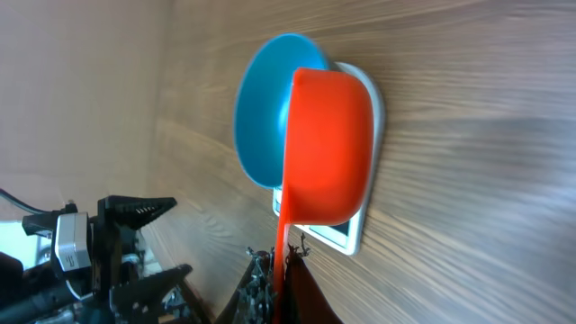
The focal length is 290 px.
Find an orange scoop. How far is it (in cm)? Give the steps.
Location: (330, 124)
Edges: (282, 181), (366, 189)
Size in the image = sqrt((366 - 282)^2 + (189 - 181)^2) = 84 px
Physical size: about 2.7 cm
Distance from the camera = focal length * physical size / size in the image = 290 * 2.7 / 84 = 9.3 cm
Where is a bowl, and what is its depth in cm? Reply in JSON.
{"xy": [291, 52], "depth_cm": 33.4}
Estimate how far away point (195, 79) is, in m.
0.752
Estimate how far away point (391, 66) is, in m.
0.326
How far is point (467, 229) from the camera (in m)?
0.259
